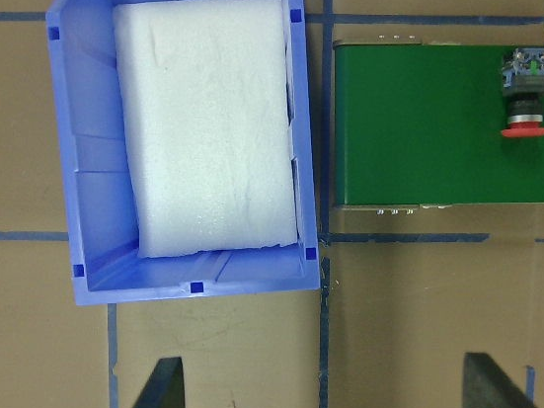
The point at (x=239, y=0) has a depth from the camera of 46 centimeters.
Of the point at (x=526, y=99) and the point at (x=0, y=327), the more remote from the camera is the point at (x=0, y=327).
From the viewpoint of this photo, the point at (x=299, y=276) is 38 centimeters away.
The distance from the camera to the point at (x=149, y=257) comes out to 48 centimeters.
